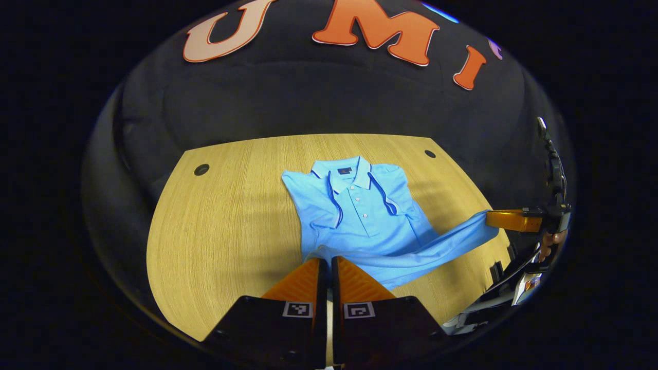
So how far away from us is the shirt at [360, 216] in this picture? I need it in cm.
About 35.6 centimetres from the camera.
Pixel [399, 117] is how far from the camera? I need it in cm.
About 55.5 centimetres.
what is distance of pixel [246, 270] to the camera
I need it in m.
About 0.245 metres from the camera.
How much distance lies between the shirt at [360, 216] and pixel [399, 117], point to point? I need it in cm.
48.8 centimetres or so.
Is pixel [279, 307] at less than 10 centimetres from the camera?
yes
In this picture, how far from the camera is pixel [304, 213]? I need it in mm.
Roughly 343 millimetres from the viewpoint.
